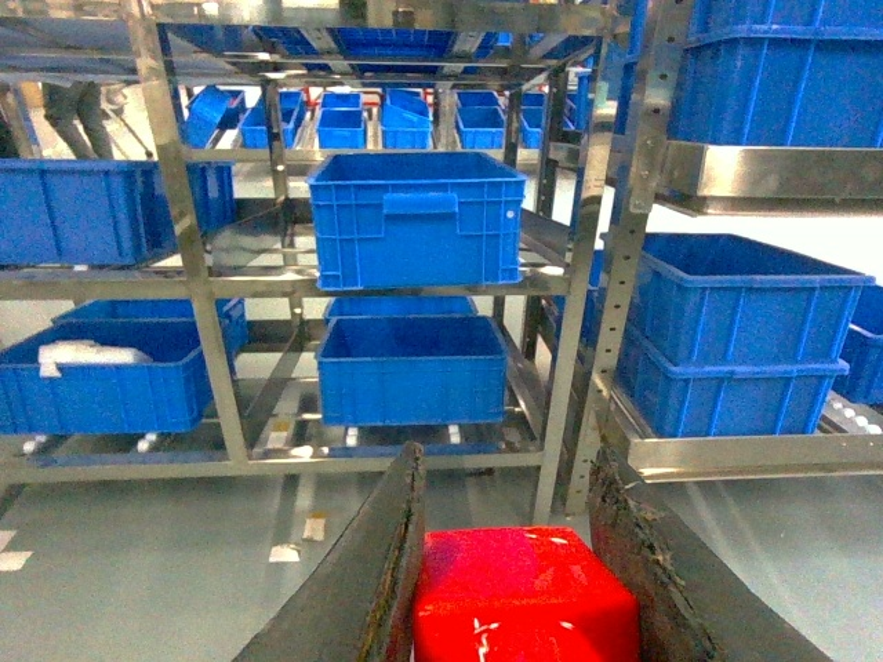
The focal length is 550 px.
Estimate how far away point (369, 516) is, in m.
0.075
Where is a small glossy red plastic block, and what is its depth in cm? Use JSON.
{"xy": [504, 593], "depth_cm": 7.7}
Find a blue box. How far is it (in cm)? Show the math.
Position in the image: (391, 371)
Opposite edges: (319, 372), (505, 369)
Apparent size = sqrt((505 - 319)**2 + (372 - 369)**2) = 186 px
Physical size ~ 39.8 cm
Depth = focal length * physical size / apparent size = 550 * 39.8 / 186 = 117.7 cm
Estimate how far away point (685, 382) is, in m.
1.013
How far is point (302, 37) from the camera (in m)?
0.928
